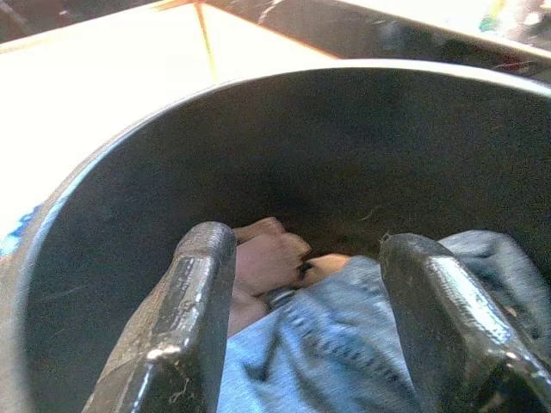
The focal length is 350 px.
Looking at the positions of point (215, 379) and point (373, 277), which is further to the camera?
point (373, 277)

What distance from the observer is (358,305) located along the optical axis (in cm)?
25.0

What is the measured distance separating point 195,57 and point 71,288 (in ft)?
3.436

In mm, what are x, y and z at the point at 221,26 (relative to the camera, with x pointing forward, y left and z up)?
(956, 155, 494)

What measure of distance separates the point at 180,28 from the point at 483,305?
1.131 m

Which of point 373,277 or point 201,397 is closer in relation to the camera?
point 201,397

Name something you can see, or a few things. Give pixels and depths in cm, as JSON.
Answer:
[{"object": "jeans", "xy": [343, 352], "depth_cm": 22.6}]

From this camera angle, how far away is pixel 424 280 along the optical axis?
7.2cm

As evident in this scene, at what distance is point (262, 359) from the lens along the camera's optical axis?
0.804 ft

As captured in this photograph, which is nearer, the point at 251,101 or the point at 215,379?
the point at 215,379

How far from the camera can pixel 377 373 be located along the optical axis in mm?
221

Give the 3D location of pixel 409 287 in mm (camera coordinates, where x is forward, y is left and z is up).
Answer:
(82, -30, -19)

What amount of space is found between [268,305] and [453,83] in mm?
204

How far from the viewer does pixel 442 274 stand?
69mm

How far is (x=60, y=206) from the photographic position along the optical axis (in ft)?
0.522

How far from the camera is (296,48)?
746 mm

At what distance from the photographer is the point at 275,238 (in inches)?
11.61

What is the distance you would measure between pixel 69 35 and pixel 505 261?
40.40 inches
